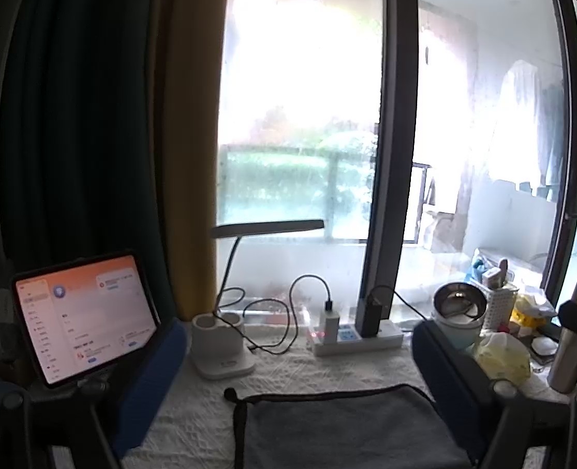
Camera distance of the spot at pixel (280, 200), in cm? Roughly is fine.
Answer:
71 centimeters
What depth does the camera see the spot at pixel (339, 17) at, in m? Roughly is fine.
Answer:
0.62 meters
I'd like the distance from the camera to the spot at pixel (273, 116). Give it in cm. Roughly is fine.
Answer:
66 centimeters
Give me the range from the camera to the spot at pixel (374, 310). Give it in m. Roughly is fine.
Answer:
0.57 meters
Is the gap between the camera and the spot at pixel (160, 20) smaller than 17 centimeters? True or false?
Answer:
false
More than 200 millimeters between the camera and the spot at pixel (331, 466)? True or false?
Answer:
true
